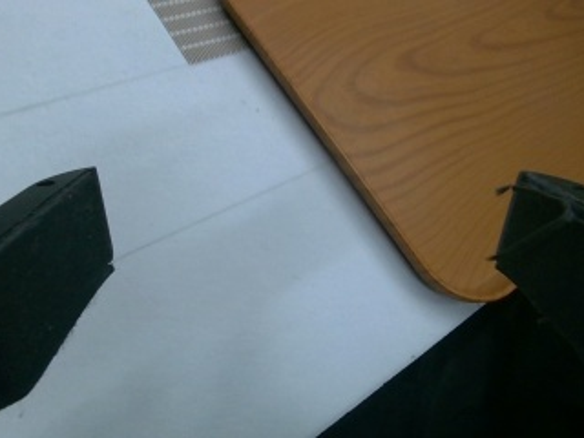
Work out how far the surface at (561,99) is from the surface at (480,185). 12.2 cm.
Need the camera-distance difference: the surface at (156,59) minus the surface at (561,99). -7.3 cm.
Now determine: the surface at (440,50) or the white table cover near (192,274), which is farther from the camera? The surface at (440,50).
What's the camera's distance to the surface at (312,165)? 22.1 cm.
